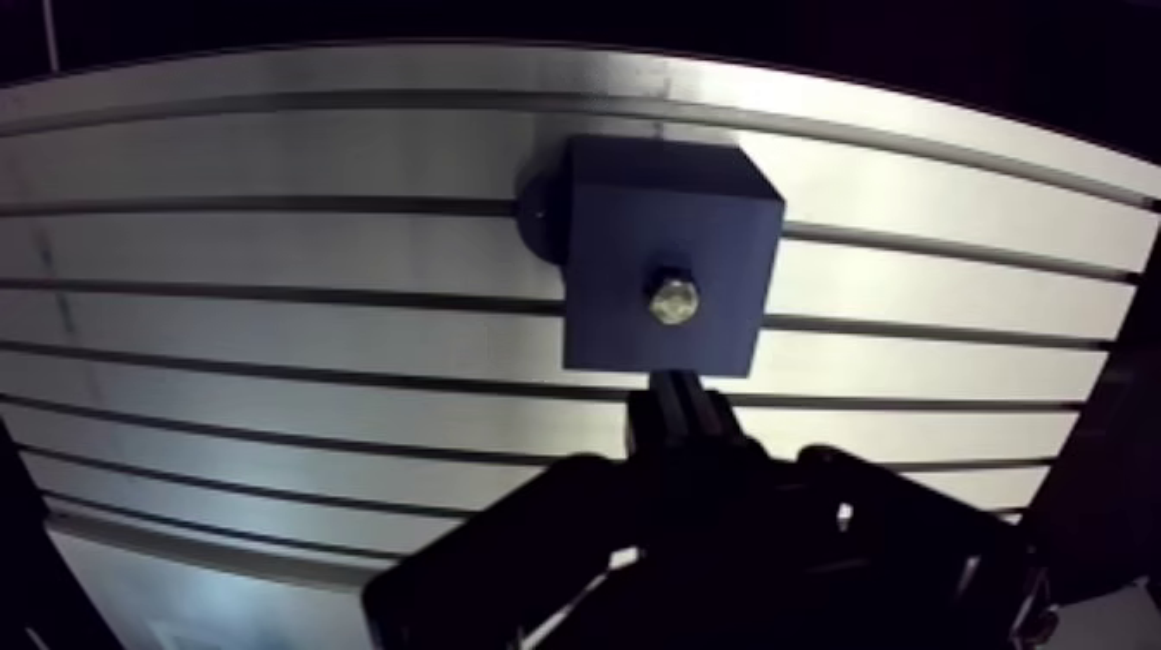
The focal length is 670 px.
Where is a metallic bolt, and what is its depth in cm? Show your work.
Position in the image: (674, 301)
Opposite edges: (650, 300), (698, 300)
Apparent size = 698 - 650 = 48 px
True size ~ 1.7 cm
Distance = focal length * true size / apparent size = 670 * 1.7 / 48 = 23.7 cm
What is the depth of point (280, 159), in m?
0.28
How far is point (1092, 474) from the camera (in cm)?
170.2
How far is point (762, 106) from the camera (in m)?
0.27
